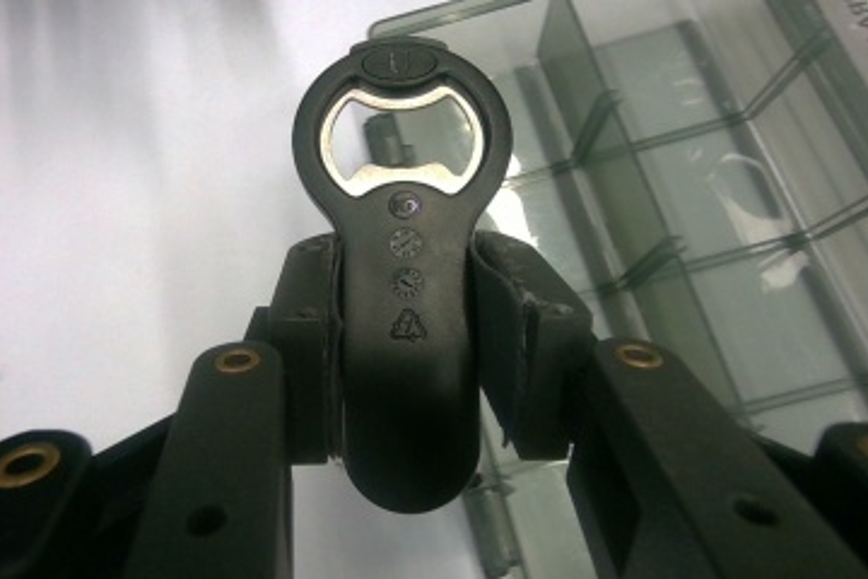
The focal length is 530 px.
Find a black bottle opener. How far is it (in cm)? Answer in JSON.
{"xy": [401, 211], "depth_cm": 9.2}
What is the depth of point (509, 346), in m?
0.079
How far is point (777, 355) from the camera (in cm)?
16.7
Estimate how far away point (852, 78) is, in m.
0.150
